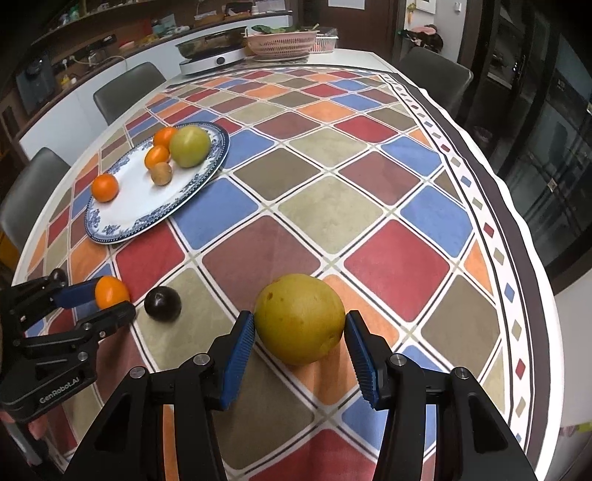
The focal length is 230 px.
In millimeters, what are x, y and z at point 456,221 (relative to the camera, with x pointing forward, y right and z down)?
(183, 153, -33)

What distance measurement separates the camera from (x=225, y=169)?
0.225 m

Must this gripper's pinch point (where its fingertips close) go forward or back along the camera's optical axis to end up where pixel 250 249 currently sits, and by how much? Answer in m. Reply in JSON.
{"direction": "forward", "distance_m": 0.043}

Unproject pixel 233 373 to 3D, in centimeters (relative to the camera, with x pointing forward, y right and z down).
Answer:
(7.8, -2.6, 4.7)

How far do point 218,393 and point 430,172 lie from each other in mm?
275

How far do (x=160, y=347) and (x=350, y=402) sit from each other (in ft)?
0.441

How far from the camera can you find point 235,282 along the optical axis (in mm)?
158

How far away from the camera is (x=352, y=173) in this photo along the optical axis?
0.214m

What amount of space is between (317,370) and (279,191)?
15.2cm

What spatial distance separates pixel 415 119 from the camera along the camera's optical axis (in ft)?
0.955

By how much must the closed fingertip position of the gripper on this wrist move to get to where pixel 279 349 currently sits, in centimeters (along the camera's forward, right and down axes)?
(-2.3, -1.1, 1.0)

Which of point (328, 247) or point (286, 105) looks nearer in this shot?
point (328, 247)

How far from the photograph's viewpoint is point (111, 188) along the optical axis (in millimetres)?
203

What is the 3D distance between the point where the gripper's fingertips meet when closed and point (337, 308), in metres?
0.027

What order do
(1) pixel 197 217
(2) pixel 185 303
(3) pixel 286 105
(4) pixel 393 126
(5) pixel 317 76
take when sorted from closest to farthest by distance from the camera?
(2) pixel 185 303 < (1) pixel 197 217 < (4) pixel 393 126 < (3) pixel 286 105 < (5) pixel 317 76

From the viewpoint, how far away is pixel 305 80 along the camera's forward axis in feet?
1.272

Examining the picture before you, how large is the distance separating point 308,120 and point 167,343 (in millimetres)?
304

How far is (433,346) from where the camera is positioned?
12.8cm

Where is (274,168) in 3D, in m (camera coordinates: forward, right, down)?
(0.221, -0.025, -0.089)

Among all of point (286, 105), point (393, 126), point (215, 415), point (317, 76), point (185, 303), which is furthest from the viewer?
point (317, 76)

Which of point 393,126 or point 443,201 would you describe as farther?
point 393,126

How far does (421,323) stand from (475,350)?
5.5 centimetres

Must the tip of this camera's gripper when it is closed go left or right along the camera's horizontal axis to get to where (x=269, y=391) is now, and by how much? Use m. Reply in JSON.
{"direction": "left", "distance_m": 0.020}

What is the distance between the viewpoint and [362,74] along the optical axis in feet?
1.406

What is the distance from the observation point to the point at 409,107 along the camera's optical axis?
1.050ft

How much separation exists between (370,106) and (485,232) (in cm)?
27.2

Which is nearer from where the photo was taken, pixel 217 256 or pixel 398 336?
pixel 398 336
